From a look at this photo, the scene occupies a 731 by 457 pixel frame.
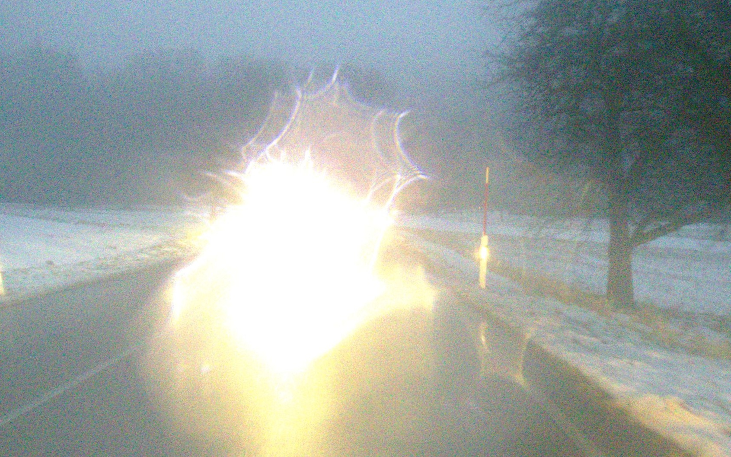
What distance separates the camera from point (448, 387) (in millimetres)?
12469

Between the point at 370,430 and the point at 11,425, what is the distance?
2599mm

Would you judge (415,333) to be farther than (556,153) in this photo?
No

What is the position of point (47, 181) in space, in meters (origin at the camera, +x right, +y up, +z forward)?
(-5.86, 0.86, 27.35)

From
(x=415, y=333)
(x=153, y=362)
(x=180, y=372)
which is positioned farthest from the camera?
(x=415, y=333)

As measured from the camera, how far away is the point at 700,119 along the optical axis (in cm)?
1899

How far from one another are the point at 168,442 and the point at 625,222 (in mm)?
23479

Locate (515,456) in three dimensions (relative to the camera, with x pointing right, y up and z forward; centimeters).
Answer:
(94, -141, 924)

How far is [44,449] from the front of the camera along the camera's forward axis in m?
9.57

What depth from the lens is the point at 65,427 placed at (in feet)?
33.9

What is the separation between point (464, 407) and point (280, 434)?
187 centimetres

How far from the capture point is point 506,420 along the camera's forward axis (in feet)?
35.1

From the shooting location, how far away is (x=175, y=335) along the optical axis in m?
17.4

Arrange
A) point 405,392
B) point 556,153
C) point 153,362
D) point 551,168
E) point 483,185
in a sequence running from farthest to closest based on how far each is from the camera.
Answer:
point 556,153 > point 551,168 > point 483,185 > point 153,362 > point 405,392

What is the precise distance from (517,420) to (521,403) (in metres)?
0.79

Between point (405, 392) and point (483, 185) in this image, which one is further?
point (483, 185)

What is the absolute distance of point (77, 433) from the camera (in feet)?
33.2

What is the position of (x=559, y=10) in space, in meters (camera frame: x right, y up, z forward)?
(2.64, 2.96, 20.20)

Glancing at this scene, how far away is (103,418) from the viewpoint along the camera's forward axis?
1087 cm

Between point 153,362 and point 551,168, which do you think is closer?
point 153,362

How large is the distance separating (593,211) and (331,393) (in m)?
17.6

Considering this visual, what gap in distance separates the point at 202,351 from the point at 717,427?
24.6ft

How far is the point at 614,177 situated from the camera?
31589 millimetres
